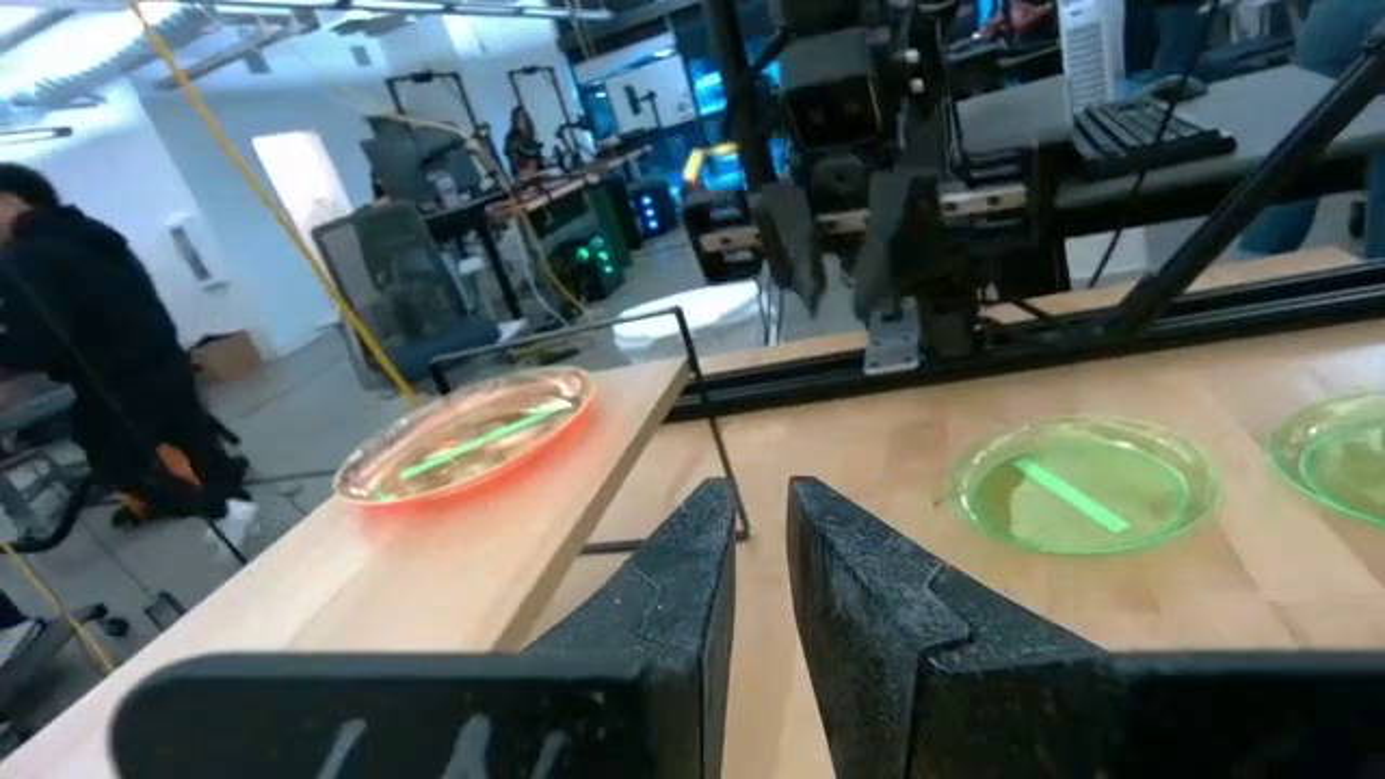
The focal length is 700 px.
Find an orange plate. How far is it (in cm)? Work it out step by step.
Pixel: (483, 429)
Endpoints: (343, 497), (589, 379)
Span in pixels = sqrt((589 - 343)^2 + (497 - 379)^2) = 273 px
Actual span ≈ 15.2 cm
Depth = focal length * actual span / span in pixels = 700 * 15.2 / 273 = 39.0 cm
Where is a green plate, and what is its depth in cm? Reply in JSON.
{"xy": [1085, 485], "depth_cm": 45.0}
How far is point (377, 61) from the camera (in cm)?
463.9
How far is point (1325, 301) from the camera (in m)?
0.541
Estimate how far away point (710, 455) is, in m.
0.643
